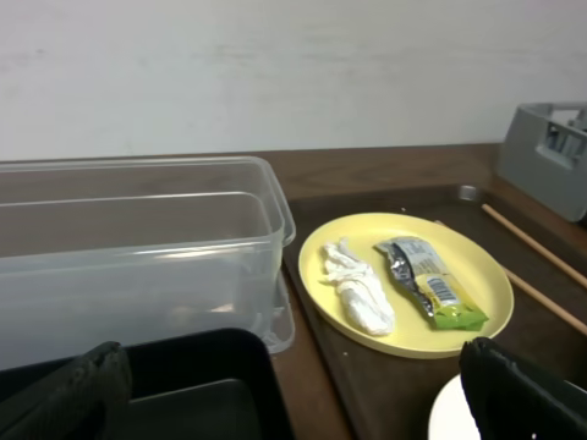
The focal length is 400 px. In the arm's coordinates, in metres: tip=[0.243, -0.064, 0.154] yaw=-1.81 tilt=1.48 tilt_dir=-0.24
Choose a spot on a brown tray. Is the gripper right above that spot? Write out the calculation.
Brown tray: pixel (389, 385)
Going straight down, the gripper lands: below the picture
Error right in the picture ≈ 0.080 m
Error up in the picture ≈ 0.111 m
Picture right, in the arm's axes = (cos(yaw), sin(yaw)) = (cos(-1.81), sin(-1.81)) = (-0.237, -0.972)
Picture up, in the arm's axes = (-sin(yaw), cos(yaw)) = (0.972, -0.237)
Move = error right × picture right + error up × picture up = 0.080 × (-0.237, -0.972) + 0.111 × (0.972, -0.237) = (0.089, -0.104) m
Goal = tip + move = (0.243, -0.064) + (0.089, -0.104) = (0.332, -0.168) m
Length of the move = √(0.089² + (-0.104)²) = 0.137 m
Lined up (within 0.02 m)? 0.137 ≥ 0.02, so no
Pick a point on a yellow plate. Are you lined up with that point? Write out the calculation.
Yellow plate: pixel (416, 341)
Going straight down, the gripper lands: below the picture
Error right in the picture ≈ 0.107 m
Error up in the picture ≈ 0.149 m
Picture right, in the arm's axes = (cos(yaw), sin(yaw)) = (cos(-1.81), sin(-1.81)) = (-0.237, -0.972)
Picture up, in the arm's axes = (-sin(yaw), cos(yaw)) = (0.972, -0.237)
Move = error right × picture right + error up × picture up = 0.107 × (-0.237, -0.972) + 0.149 × (0.972, -0.237) = (0.119, -0.139) m
Goal = tip + move = (0.243, -0.064) + (0.119, -0.139) = (0.362, -0.203) m
Length of the move = √(0.119² + (-0.139)²) = 0.183 m
Lined up (within 0.02 m)? 0.183 ≥ 0.02, so no
